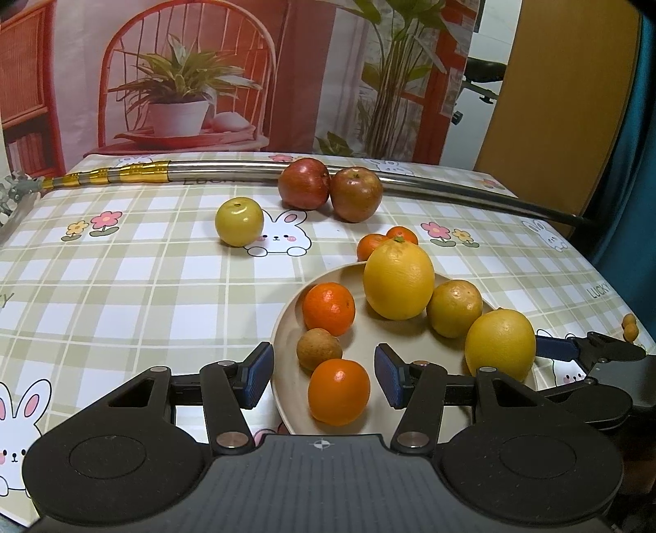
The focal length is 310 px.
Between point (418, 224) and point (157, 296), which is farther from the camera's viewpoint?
point (418, 224)

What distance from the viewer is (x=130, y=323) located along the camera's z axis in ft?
0.633

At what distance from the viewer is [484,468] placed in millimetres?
45

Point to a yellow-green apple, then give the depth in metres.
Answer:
(239,222), 0.257 metres

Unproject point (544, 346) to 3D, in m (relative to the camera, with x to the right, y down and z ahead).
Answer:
(0.184, 0.060, 0.196)

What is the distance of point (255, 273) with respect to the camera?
25.6cm

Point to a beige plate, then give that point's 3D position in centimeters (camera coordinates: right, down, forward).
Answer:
(365, 345), at (3.1, 5.1, 21.3)

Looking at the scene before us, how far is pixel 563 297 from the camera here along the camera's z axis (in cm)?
30.4

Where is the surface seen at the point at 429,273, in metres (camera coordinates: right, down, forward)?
(0.076, 0.000, 0.207)

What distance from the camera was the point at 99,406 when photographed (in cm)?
5.9

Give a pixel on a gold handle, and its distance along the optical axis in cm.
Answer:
(140,173), 34.6 cm

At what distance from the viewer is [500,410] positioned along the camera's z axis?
0.062 meters

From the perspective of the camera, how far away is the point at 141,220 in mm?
288

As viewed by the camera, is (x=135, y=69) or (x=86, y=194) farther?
(x=135, y=69)

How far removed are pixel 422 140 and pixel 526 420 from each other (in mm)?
837

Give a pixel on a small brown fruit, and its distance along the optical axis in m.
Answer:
(319, 349), 0.172 m

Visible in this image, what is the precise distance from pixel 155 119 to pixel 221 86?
16.7 centimetres

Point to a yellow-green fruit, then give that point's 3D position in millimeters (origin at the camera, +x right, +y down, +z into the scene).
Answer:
(454, 308), at (96, 25, 205)

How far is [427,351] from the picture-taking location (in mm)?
213

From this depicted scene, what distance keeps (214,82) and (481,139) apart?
991 millimetres

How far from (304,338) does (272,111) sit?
0.617 metres

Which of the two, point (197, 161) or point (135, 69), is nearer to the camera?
point (197, 161)
